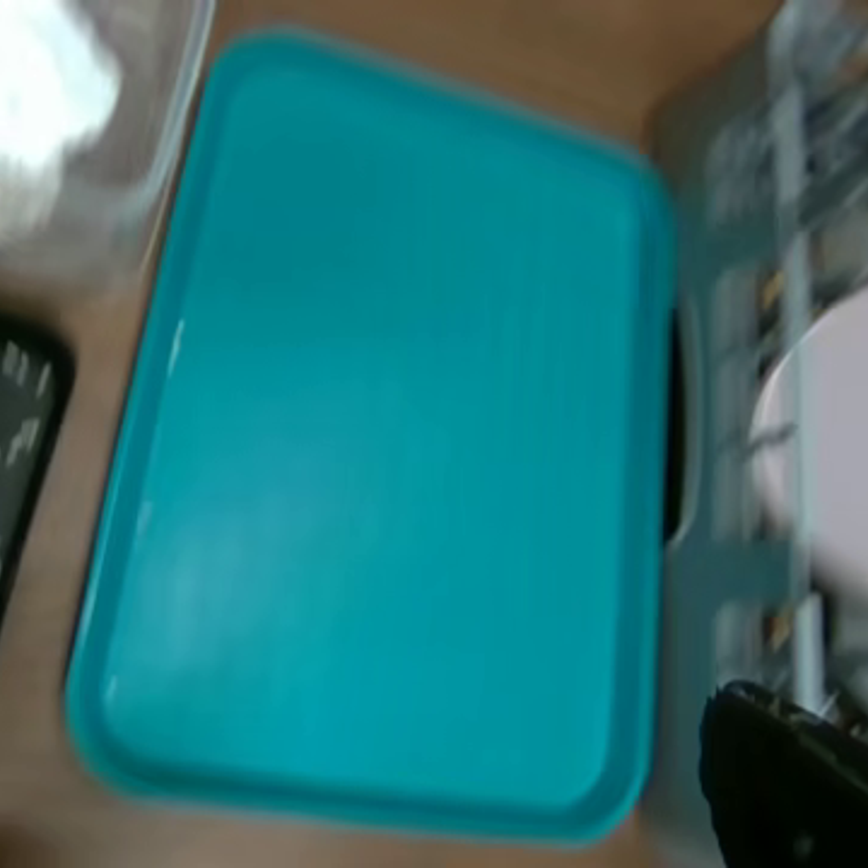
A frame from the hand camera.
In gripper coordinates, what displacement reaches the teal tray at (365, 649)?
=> 1.6cm right / 20.1cm down / 24.0cm forward
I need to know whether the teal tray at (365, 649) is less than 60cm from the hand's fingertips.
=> Yep
